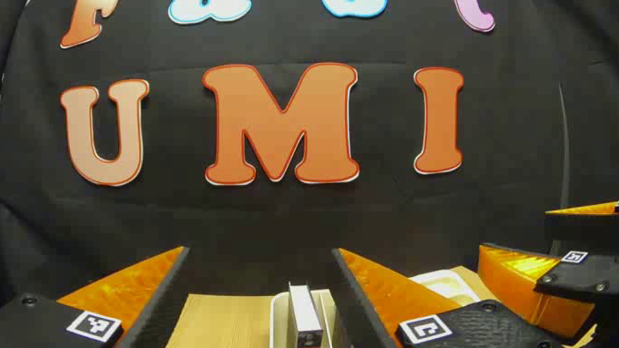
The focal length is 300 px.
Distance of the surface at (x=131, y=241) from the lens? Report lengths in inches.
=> 26 in
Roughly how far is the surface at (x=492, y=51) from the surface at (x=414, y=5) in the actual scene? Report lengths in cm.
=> 26 cm
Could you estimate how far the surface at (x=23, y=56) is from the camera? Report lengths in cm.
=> 48 cm
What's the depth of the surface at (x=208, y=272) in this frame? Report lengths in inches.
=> 27 in
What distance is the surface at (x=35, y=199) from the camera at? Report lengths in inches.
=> 22 in
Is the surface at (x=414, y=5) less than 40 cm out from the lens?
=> No
